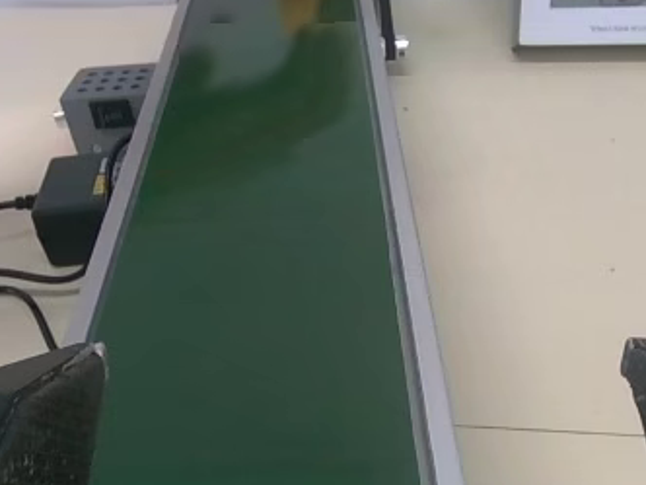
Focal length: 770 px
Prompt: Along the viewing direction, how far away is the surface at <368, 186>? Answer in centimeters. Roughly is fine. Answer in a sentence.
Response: The surface at <368, 186> lies at roughly 26 centimeters from the camera.

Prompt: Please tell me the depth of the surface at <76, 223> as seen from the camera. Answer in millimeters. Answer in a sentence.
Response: From the lens, the surface at <76, 223> is about 341 millimeters away.

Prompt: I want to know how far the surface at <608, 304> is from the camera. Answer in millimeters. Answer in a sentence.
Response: The estimated depth of the surface at <608, 304> from the camera is 307 millimeters.

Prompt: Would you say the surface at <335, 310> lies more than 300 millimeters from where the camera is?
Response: no

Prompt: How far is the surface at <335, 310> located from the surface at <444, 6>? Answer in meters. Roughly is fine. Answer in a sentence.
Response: The real-world distance between the surface at <335, 310> and the surface at <444, 6> is approximately 0.41 meters.

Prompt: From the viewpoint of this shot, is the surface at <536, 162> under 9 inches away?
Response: no

